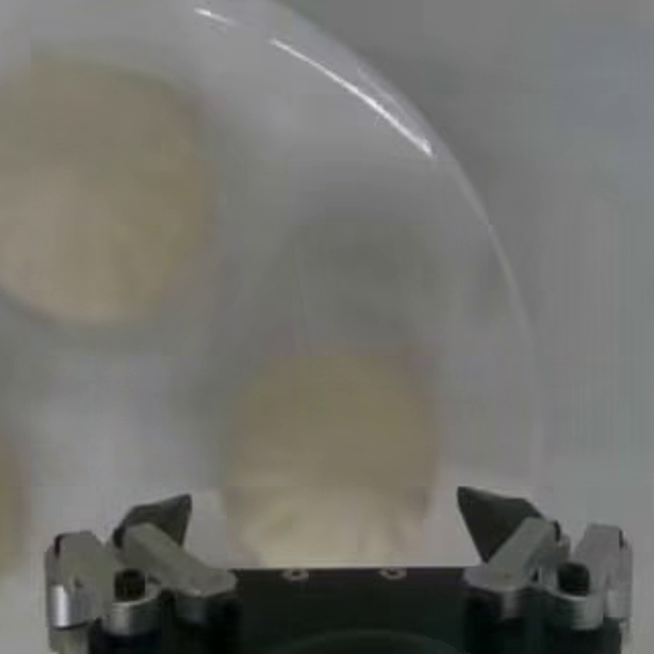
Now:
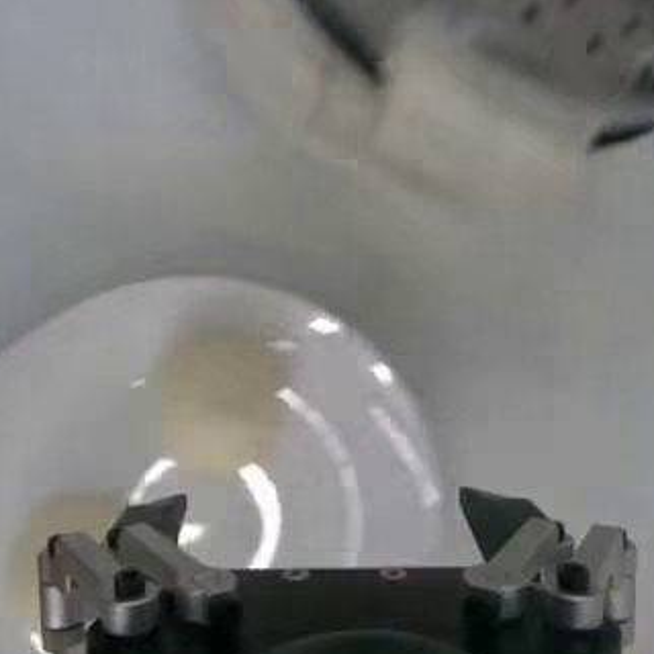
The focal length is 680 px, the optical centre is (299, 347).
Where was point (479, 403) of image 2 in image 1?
[551, 159]
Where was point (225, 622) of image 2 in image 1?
on the gripper
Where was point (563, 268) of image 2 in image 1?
out of view
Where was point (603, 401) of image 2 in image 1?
out of view
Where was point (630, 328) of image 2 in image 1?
out of view
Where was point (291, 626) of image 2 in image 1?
on the gripper
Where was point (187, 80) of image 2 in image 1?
out of view
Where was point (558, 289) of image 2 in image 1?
out of view
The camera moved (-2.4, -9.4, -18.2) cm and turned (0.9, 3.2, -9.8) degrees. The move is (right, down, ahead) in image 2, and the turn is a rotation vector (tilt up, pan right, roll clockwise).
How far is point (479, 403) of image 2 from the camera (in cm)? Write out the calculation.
In image 1: (551, 159)
Lens distortion: small
With the camera's turn undone = (551, 159) rotated by (-0.9, -3.2, 9.8) degrees = (534, 215)
Shift in y = 215 - 403 = -188 px
Pixels from centre = 215 - 347 = -132 px
Depth = (focal length * move down - pixels from centre * move ahead) / shift = (680 * (-9.4) - (-132) * (-18.2)) / (-188) = (-6392 - 2402.4) / (-188) = -8794.4 / (-188) = 46.8 cm
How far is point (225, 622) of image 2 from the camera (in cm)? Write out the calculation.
In image 1: it moves with the camera, so can't triangulate
Depth by eye ~ 14.9 cm
